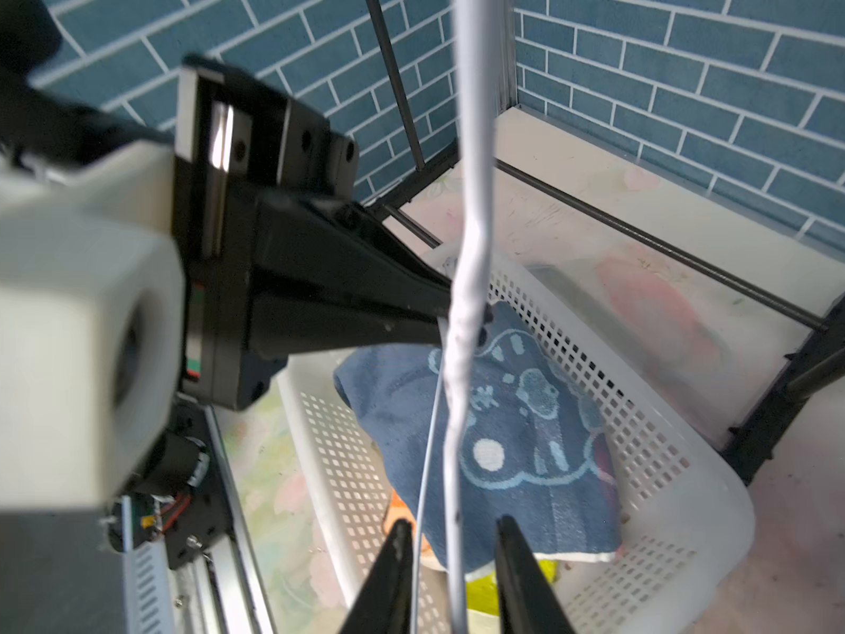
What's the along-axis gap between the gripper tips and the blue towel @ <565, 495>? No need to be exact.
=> 5 in
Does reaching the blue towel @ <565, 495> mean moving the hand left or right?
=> Right
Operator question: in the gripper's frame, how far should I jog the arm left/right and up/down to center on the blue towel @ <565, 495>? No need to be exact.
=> Right: 4 in / down: 6 in
